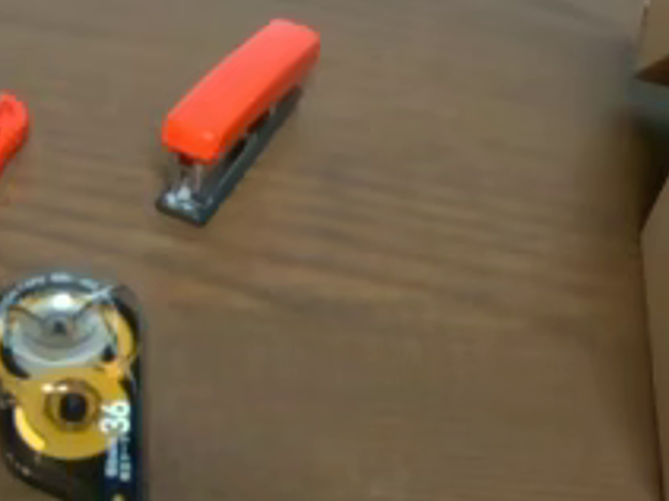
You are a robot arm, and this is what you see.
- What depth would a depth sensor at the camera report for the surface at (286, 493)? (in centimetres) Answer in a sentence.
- Its depth is about 28.2 cm.
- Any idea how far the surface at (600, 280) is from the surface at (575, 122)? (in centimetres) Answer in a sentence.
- That's roughly 10.1 cm.
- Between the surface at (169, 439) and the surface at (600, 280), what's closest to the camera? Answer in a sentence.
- That's the surface at (169, 439).
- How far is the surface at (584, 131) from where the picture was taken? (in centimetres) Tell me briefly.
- Roughly 44.2 cm.
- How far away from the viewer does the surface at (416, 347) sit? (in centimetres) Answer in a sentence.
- It's about 33.1 cm away.
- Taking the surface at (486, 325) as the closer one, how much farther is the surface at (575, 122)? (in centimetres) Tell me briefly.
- Roughly 10.3 cm farther from the camera.
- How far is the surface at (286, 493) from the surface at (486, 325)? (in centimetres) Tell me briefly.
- Looks like 9.8 cm.
